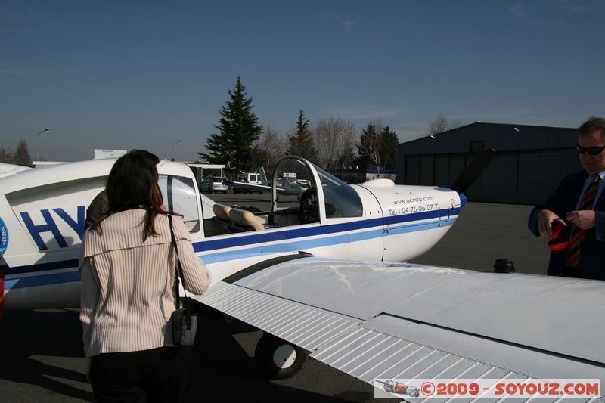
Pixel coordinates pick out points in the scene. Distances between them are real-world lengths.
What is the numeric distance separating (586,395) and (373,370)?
0.81m

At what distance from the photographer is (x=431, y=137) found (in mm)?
35812

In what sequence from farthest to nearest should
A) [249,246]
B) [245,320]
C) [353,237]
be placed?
1. [353,237]
2. [249,246]
3. [245,320]

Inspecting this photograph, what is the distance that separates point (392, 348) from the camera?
2002mm

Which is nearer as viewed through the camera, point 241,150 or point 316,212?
point 316,212

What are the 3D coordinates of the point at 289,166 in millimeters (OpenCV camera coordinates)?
(-192, -506, 5879)

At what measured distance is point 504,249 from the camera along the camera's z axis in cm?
988

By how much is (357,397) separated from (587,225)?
203 centimetres

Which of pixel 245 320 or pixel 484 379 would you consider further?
pixel 245 320

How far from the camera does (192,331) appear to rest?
1.71 meters

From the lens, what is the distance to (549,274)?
267cm

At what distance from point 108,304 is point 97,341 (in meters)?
0.15

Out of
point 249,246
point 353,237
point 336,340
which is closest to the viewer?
point 336,340

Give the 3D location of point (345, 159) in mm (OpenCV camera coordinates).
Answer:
(5913, -5656, 55000)

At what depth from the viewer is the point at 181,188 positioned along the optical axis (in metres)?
3.82

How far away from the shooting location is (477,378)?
1.65m

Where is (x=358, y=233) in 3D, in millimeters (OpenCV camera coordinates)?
(691, 390, 4961)

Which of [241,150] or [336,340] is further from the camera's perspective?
[241,150]

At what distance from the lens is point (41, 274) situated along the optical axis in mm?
3342

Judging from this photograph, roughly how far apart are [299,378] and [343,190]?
2.32 metres

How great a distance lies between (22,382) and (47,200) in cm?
155

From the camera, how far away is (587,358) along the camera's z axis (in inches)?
63.2

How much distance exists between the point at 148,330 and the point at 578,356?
68.8 inches
